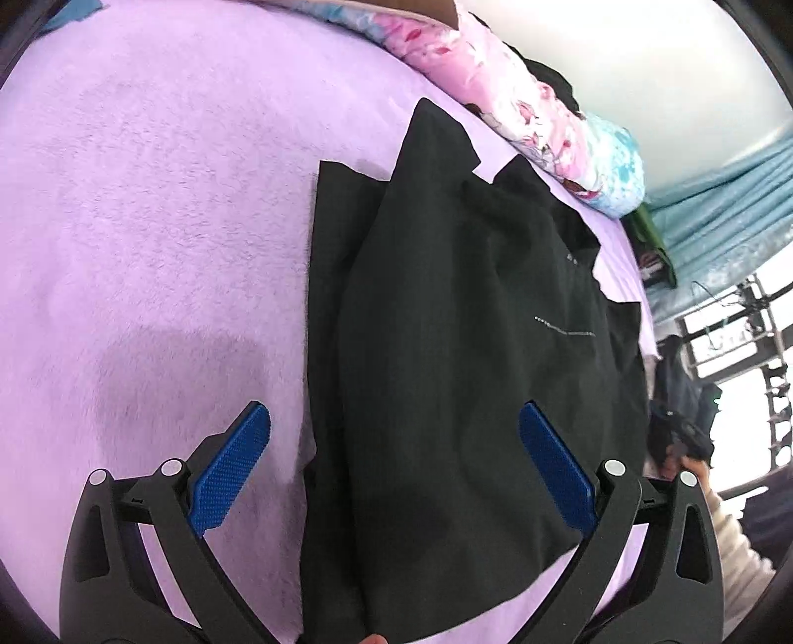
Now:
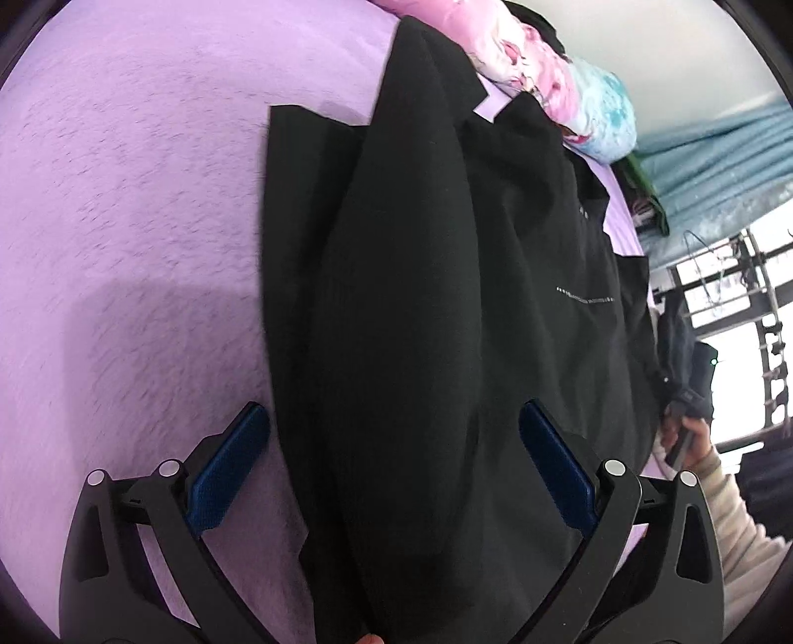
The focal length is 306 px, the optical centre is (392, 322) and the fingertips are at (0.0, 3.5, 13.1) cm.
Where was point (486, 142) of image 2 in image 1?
[480, 199]
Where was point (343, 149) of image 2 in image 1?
[371, 200]
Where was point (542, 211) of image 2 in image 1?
[522, 254]
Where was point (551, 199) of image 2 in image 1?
[529, 245]
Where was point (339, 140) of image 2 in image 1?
[368, 192]
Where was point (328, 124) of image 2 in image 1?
[361, 179]
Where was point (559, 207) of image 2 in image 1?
[537, 252]
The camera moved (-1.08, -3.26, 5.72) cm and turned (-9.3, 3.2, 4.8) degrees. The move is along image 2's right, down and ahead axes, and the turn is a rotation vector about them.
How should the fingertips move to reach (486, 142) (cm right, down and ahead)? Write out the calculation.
Match in image 1: (480, 199)
Lens distortion: too large to triangulate
Estimated depth ≈ 17.7 cm
Right of the camera ≈ 6.5 cm
Down from the camera ≈ -12.4 cm
From the fingertips = (right, down, depth) − fingertips = (6.5, -12.4, 17.7) − (0.0, 3.5, 13.1) = (6.5, -15.9, 4.6) cm
Would the fingertips close on that exact spot? no
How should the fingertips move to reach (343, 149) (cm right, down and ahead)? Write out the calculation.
Match in image 1: (371, 200)
Lens distortion: too large to triangulate
Estimated depth ≈ 14.9 cm
Right of the camera ≈ -2.7 cm
Down from the camera ≈ -9.6 cm
From the fingertips = (right, down, depth) − fingertips = (-2.7, -9.6, 14.9) − (0.0, 3.5, 13.1) = (-2.7, -13.1, 1.8) cm
Would the fingertips close on that exact spot? no
